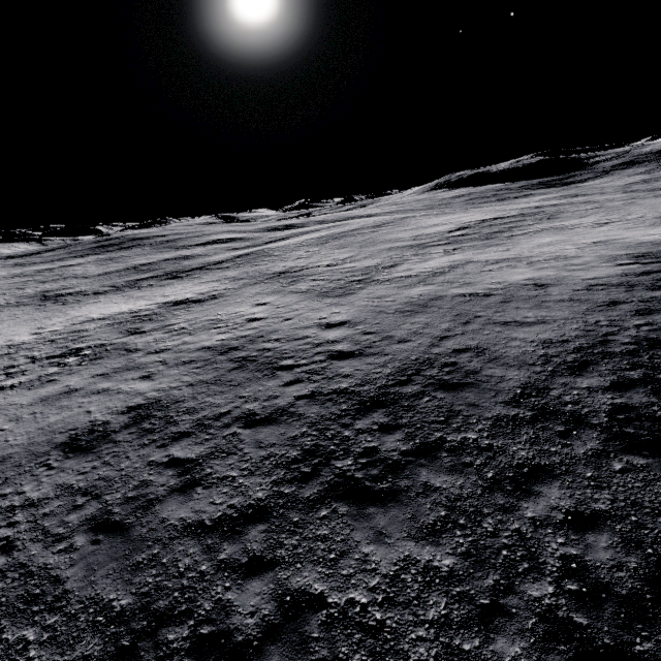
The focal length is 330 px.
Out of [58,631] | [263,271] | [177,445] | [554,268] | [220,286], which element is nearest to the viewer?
[58,631]

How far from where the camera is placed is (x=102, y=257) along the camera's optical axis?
2995 inches

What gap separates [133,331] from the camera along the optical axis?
71.9 ft

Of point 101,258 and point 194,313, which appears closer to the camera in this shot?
point 194,313

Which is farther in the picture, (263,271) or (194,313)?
(263,271)

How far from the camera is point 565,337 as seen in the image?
1032 centimetres

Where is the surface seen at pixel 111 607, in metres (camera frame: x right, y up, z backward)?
(-3.97, -5.01, -5.97)

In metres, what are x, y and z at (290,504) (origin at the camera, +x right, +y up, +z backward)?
(-0.86, -3.77, -7.16)

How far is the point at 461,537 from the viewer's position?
593 cm

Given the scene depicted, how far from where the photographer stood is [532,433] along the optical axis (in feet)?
24.6

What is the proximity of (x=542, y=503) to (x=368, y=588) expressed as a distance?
11.6 feet

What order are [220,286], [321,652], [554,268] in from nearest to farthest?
[321,652] < [554,268] < [220,286]

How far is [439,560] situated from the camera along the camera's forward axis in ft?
18.6

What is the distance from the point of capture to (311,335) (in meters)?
14.9

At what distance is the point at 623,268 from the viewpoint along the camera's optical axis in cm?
1415

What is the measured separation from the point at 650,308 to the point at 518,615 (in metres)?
10.7

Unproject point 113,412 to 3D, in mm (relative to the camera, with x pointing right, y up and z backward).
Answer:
(-7817, -2952, -11883)

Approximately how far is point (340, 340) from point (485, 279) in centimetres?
828

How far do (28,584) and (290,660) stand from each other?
18.7 ft

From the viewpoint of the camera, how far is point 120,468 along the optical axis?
913 cm

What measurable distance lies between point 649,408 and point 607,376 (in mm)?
1228

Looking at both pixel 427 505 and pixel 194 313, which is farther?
pixel 194 313

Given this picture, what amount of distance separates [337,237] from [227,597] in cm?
4289
